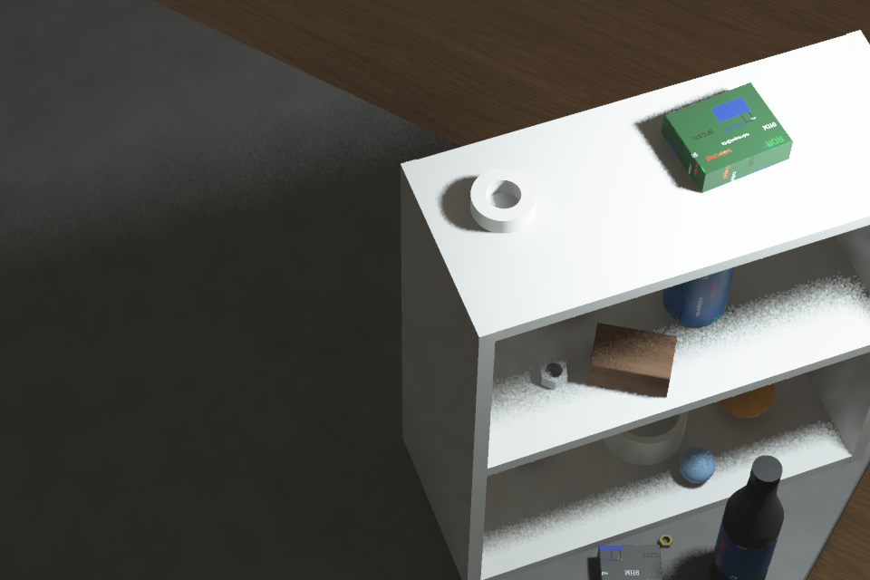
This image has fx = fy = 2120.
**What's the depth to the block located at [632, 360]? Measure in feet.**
The block located at [632, 360] sits about 6.8 feet away.

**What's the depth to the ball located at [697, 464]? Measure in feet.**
The ball located at [697, 464] sits about 7.5 feet away.

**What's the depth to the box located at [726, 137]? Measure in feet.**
The box located at [726, 137] sits about 6.3 feet away.

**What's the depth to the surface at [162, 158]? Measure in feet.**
The surface at [162, 158] sits about 8.5 feet away.

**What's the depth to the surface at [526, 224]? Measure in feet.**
The surface at [526, 224] sits about 6.2 feet away.

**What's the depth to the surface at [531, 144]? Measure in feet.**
The surface at [531, 144] sits about 6.4 feet away.

